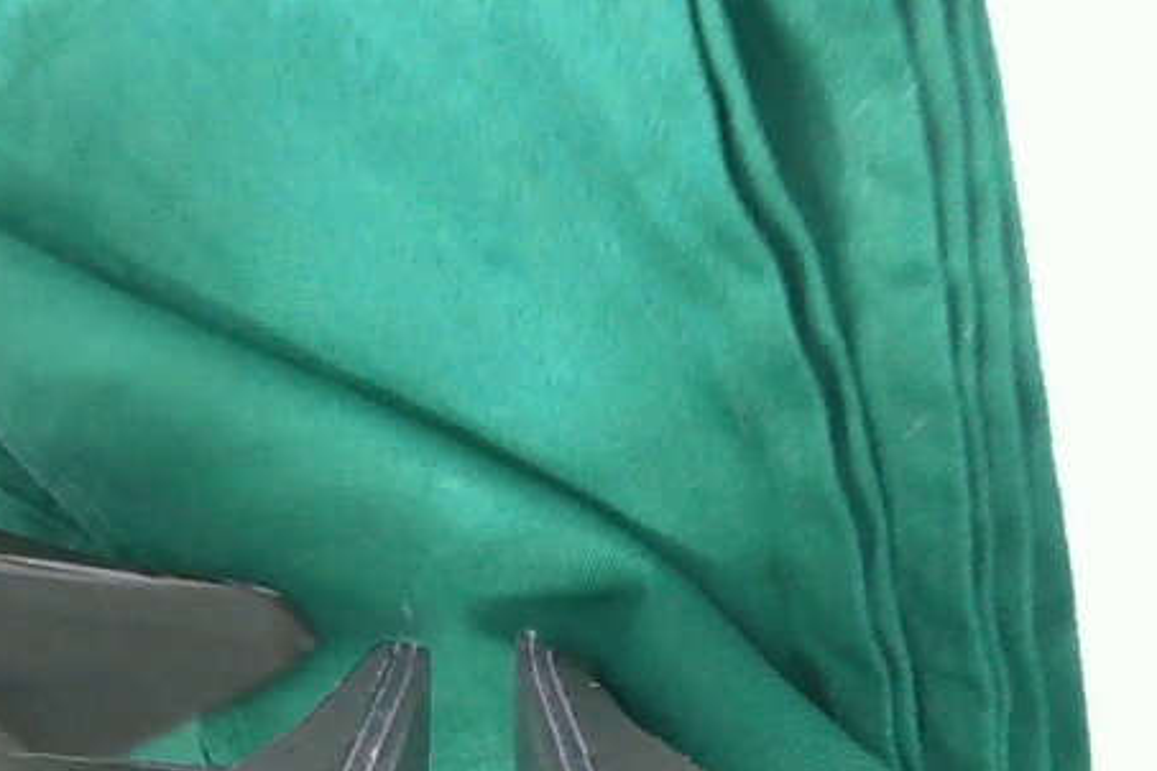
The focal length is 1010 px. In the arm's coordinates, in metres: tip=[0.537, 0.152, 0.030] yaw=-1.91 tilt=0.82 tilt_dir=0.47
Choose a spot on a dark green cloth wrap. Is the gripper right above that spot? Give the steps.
Dark green cloth wrap: pixel (427, 299)
Where the gripper would land: (496, 626)
Offset right in the image: about -0.015 m
Offset up in the image: about 0.049 m
Image right, in the arm's axes = (cos(yaw), sin(yaw)) = (cos(-1.91), sin(-1.91)) = (-0.333, -0.943)
Image up, in the arm's axes = (-sin(yaw), cos(yaw)) = (0.943, -0.333)
Move = offset right * image right + offset up * image up = -0.015 * (-0.333, -0.943) + 0.049 * (0.943, -0.333) = (0.051, -0.002) m
Goal = tip + move = (0.537, 0.152) + (0.051, -0.002) = (0.588, 0.150) m
Length of the move = sqrt(0.051^2 + (-0.002)^2) = 0.051 m
Lined up (within 0.02 m)? 0.051 >= 0.02, so no
